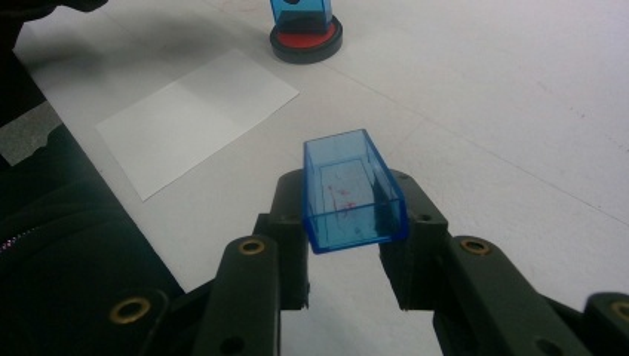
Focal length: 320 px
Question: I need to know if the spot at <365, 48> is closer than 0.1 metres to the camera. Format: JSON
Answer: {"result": false}

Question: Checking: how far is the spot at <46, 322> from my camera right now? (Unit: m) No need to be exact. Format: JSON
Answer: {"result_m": 0.17}

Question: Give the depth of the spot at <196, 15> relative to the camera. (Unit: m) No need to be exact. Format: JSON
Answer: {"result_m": 0.37}

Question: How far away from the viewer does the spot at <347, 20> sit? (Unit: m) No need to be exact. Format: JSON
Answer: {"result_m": 0.33}

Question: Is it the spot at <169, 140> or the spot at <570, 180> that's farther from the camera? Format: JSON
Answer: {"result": "spot at <169, 140>"}

